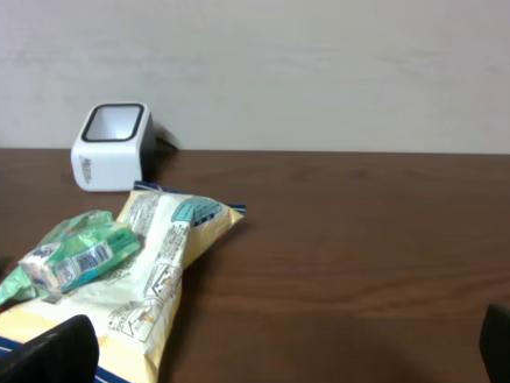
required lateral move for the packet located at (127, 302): left
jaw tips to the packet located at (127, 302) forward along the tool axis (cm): 15
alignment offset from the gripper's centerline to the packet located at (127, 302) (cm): left 11, down 10
